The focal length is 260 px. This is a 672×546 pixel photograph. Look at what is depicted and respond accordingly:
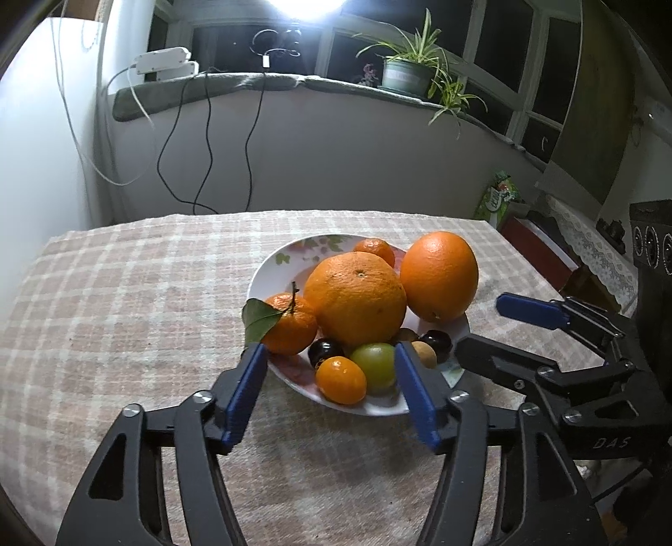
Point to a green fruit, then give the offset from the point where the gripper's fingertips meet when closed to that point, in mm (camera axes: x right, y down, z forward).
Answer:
(373,366), offset (25, 16, 12)

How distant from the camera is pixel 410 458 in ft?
0.443

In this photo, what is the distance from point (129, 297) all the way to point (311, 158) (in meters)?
0.507

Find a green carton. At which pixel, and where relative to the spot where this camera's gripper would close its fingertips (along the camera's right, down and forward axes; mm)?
[497,199], offset (599, -320, 625)

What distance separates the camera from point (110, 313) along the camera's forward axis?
17.2cm

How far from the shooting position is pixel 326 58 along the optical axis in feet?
3.032

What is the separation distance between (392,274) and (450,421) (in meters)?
0.122

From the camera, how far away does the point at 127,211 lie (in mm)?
480

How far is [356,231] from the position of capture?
333 millimetres

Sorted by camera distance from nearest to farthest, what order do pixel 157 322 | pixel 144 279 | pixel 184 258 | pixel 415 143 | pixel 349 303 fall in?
pixel 349 303 → pixel 157 322 → pixel 144 279 → pixel 184 258 → pixel 415 143

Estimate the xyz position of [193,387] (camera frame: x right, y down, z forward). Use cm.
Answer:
(-9.6, 7.6, 15.0)

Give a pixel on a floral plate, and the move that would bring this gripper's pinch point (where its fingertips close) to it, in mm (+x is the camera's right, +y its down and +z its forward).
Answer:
(294, 255), offset (-33, -55, 98)

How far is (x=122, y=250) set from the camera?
230mm

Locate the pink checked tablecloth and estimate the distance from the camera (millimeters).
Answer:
(126, 314), 176 millimeters

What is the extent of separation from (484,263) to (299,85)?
49.9 cm

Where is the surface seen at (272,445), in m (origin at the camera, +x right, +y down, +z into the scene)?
(-0.036, 0.102, 0.132)

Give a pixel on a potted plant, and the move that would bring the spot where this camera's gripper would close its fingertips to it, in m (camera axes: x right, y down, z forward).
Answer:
[406, 75], offset (0.201, -0.578, 0.378)

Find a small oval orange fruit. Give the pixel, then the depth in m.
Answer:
(340, 380), 0.128 m

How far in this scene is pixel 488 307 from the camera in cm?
26.6

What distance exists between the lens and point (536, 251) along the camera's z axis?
69.2cm

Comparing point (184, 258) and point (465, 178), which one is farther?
point (465, 178)

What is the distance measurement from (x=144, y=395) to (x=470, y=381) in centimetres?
25.7

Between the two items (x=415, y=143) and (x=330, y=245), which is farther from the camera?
(x=415, y=143)
